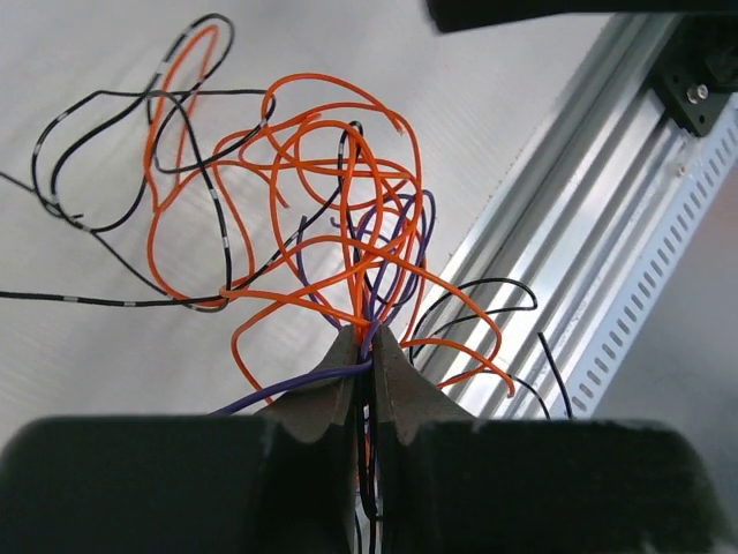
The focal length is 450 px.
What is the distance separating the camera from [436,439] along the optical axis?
0.03 m

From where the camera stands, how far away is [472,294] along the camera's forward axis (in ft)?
0.92

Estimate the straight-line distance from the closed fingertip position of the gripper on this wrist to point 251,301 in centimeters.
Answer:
9.4

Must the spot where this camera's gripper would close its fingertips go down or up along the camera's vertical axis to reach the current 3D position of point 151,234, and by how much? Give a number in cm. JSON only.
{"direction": "up", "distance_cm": 4.1}

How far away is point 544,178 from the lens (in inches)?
11.41

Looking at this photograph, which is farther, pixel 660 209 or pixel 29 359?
pixel 660 209

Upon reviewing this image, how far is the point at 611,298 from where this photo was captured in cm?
32.3

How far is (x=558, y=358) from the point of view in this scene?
1.020 ft

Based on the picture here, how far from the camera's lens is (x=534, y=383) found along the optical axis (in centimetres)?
30.5

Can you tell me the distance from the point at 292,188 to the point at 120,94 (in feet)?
0.28

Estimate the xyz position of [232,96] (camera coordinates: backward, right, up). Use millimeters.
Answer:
(-214, -57, 91)

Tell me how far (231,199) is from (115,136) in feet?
0.18

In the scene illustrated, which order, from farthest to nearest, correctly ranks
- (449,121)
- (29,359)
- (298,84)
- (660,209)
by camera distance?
(660,209), (449,121), (298,84), (29,359)

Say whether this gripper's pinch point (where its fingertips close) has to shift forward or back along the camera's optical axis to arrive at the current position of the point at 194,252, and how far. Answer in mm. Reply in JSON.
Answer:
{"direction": "forward", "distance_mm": 67}

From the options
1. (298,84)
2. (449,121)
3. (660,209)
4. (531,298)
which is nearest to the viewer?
(298,84)

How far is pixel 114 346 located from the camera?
0.21 meters

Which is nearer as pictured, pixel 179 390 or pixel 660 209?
pixel 179 390

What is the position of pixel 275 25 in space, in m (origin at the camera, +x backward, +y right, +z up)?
(-0.217, -0.038, 0.126)

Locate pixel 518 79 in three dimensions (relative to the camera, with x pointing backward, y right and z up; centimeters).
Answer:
(-27.3, 10.1, 12.8)

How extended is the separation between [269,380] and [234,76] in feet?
0.49

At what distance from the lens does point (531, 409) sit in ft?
1.01

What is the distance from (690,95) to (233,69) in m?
0.32

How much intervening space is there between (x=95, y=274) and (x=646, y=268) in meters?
0.36

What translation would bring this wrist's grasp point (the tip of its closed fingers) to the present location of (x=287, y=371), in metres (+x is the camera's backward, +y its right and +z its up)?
(-0.091, -0.033, -0.027)

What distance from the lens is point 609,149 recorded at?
30.8cm

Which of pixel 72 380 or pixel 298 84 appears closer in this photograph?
pixel 72 380

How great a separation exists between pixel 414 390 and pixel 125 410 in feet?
0.57
